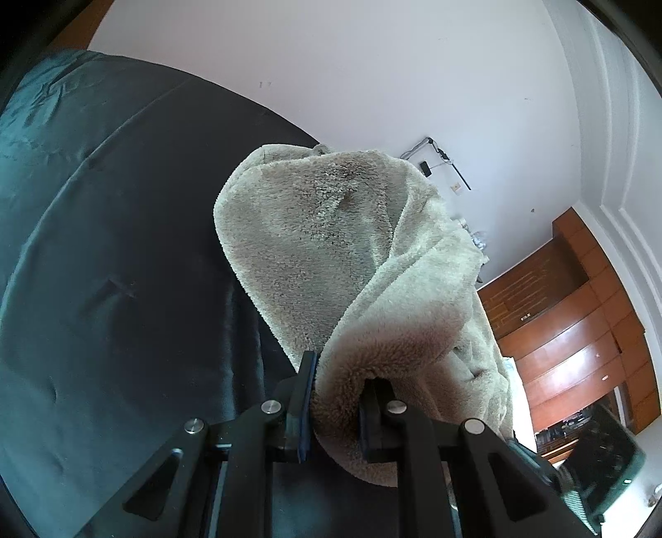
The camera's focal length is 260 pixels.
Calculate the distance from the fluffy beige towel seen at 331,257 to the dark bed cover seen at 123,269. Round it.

0.13 meters.

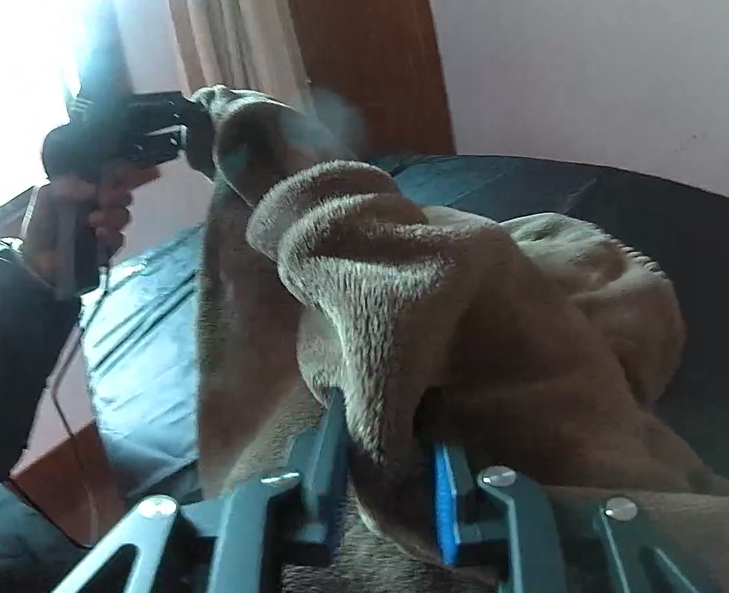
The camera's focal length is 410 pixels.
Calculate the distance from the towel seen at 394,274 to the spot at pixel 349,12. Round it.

1.64 meters.

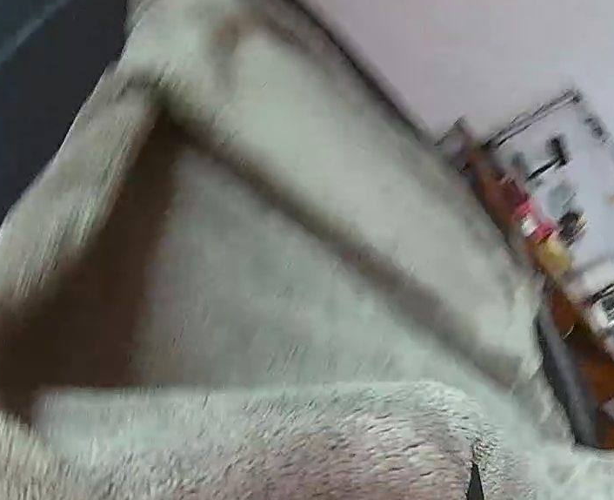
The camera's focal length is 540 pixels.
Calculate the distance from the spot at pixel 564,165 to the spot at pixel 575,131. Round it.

0.16 meters.

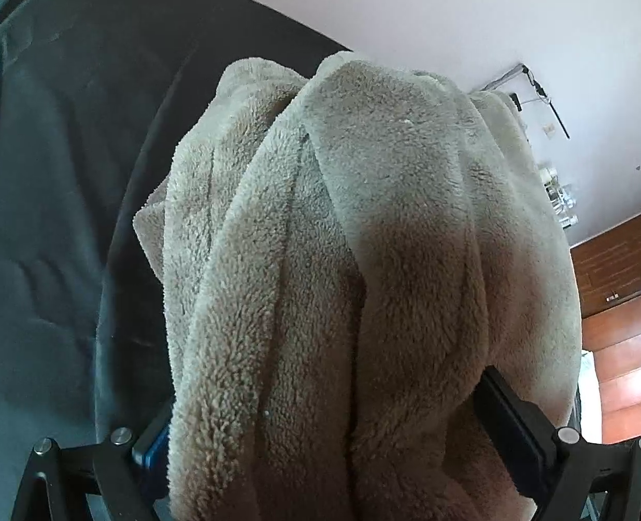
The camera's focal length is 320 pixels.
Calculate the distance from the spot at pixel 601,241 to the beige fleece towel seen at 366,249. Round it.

4.31 meters.

